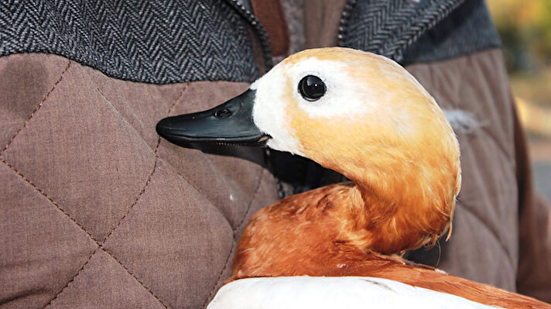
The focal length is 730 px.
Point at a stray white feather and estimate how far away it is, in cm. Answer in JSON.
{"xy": [462, 121], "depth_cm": 35.4}
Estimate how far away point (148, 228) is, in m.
0.25
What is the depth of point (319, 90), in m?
0.26
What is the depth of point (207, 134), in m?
0.27
